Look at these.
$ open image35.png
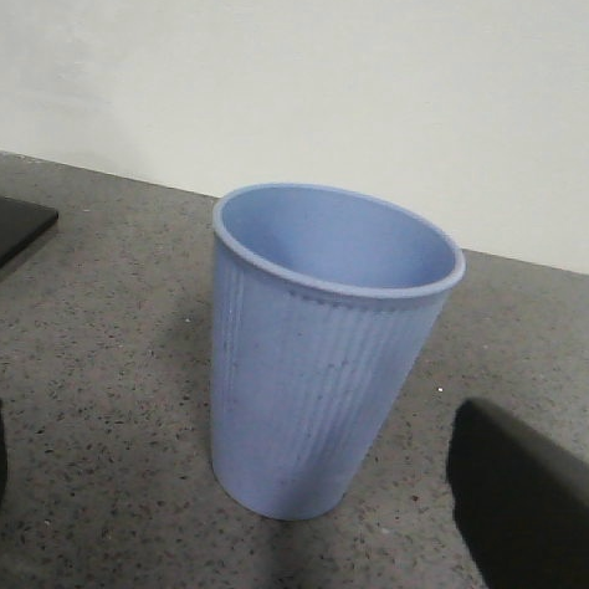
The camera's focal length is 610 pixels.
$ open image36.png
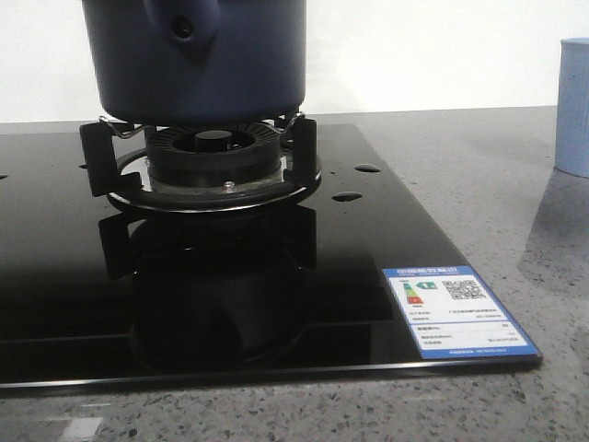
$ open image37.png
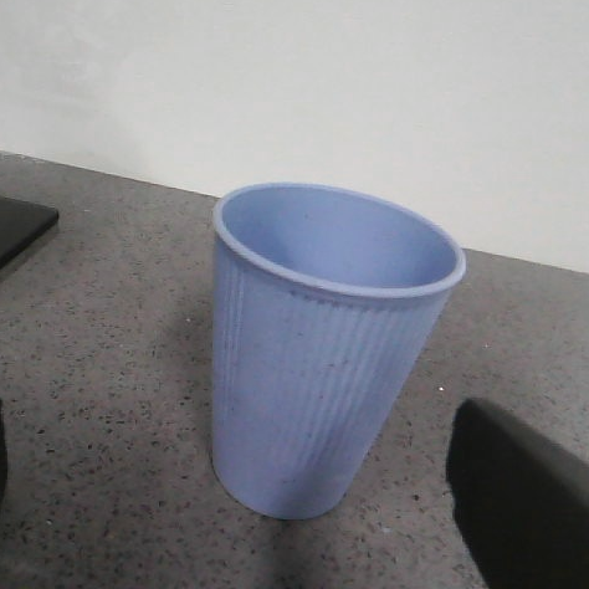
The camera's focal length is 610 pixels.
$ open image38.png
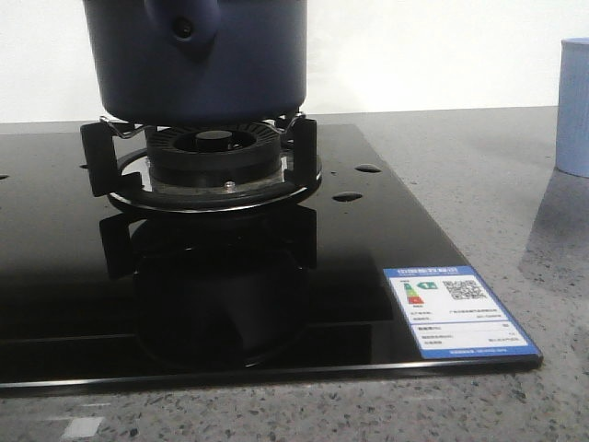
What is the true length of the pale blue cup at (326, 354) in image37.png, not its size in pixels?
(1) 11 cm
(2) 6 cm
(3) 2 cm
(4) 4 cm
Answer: (1) 11 cm
